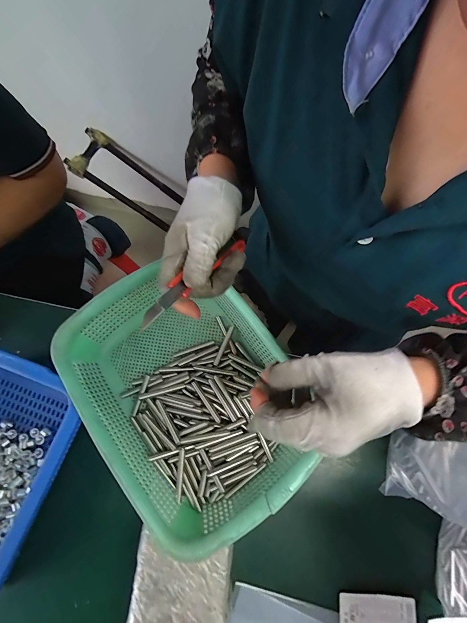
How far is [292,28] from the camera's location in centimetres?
17.0

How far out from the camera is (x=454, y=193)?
146mm

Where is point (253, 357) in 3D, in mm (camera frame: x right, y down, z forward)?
(27, 63, 376)

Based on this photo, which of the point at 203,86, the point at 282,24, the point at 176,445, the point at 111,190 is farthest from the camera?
the point at 111,190

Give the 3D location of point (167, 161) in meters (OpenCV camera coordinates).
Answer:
(-0.254, -0.576, 1.064)

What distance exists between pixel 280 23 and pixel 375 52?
82 millimetres

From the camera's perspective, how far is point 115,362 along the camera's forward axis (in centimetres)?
37.6

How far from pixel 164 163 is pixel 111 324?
0.919 metres

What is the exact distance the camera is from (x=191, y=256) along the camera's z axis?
223mm

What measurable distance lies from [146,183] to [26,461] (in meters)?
1.080

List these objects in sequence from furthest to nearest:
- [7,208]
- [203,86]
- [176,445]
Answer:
[7,208] > [176,445] > [203,86]

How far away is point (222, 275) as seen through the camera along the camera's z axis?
24.9 centimetres

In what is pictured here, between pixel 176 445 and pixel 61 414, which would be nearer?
pixel 176 445

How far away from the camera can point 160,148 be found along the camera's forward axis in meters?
0.997

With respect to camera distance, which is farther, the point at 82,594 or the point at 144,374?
the point at 82,594

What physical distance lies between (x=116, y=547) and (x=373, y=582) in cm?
53.5

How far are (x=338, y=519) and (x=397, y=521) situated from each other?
78 millimetres

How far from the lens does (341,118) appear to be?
17.2 cm

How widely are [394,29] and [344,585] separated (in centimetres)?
52.6

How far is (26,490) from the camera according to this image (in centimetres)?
35.5

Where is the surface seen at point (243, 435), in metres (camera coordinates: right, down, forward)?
(0.012, 0.149, 0.333)

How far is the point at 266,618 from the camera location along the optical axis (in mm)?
337
